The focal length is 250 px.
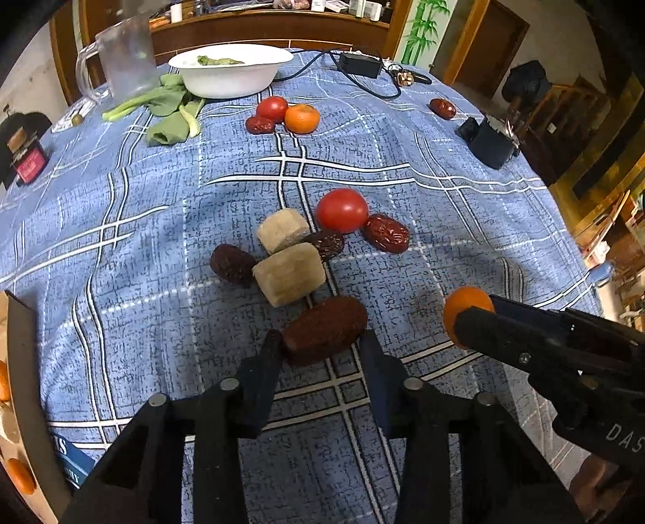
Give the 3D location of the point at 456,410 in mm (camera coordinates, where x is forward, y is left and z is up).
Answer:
(64, -45, -46)

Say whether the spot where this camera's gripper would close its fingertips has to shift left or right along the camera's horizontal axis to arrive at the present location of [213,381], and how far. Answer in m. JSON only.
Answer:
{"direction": "left", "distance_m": 0.056}

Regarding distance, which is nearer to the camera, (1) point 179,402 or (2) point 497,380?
(1) point 179,402

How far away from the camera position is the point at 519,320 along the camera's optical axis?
10.1 centimetres

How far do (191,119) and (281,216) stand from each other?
0.575 feet

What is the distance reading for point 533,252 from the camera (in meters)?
0.19

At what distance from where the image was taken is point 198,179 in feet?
0.55

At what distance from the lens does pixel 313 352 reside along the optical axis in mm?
110

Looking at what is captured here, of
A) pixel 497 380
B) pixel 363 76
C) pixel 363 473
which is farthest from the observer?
pixel 363 76

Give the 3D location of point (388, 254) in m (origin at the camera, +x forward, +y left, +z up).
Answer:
(0.162, -0.045, 0.011)

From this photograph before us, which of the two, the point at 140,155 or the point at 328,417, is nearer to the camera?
the point at 328,417

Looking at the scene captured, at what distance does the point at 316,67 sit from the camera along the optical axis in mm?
309

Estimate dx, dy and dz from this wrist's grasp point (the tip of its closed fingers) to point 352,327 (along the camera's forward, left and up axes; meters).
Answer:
(-0.014, -0.015, 0.008)

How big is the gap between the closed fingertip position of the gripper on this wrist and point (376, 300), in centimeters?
4.0

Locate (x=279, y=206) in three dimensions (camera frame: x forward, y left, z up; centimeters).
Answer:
(16.7, 2.9, 4.5)

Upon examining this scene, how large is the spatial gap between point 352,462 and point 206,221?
0.552 feet

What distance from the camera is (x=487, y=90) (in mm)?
2636

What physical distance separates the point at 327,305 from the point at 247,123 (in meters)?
0.19

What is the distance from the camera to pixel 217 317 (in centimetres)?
12.8

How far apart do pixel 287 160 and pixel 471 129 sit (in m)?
0.27

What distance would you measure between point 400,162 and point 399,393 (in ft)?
0.60

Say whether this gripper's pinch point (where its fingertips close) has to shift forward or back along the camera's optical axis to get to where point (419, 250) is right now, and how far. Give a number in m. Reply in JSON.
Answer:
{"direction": "forward", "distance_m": 0.037}

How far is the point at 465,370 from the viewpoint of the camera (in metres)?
0.13

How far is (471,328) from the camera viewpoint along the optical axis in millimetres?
95

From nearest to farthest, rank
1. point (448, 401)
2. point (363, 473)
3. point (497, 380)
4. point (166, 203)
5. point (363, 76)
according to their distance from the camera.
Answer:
1. point (448, 401)
2. point (363, 473)
3. point (497, 380)
4. point (166, 203)
5. point (363, 76)

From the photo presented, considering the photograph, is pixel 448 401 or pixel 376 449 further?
pixel 376 449

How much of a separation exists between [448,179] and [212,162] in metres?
0.22
